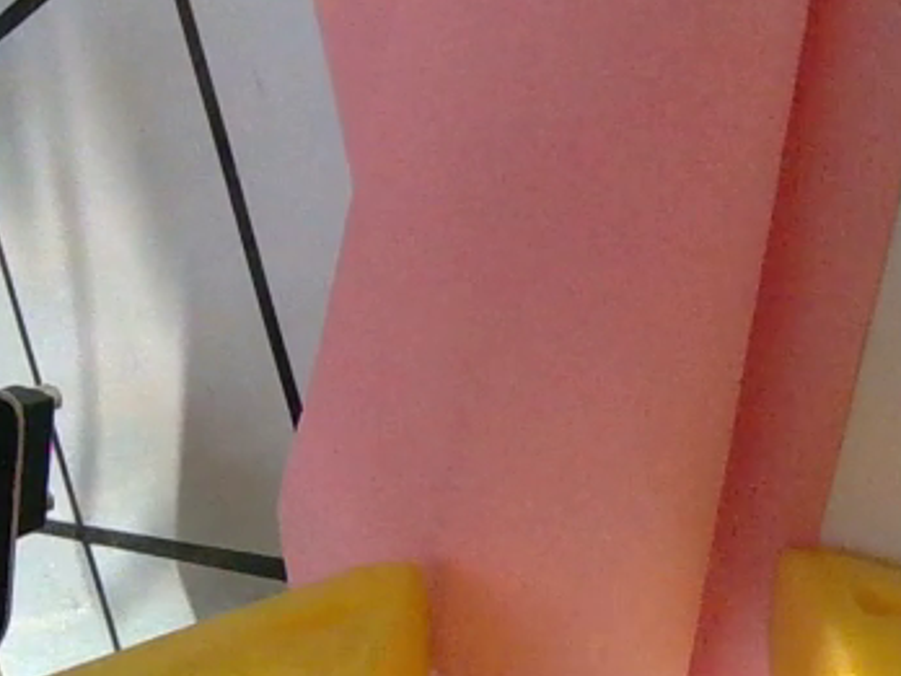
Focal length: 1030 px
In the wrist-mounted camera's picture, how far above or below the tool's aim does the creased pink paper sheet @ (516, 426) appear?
1.6 centimetres up.
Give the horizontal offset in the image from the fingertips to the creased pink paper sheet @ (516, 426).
0.7 centimetres left.
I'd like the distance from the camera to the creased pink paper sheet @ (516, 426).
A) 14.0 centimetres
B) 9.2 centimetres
B)
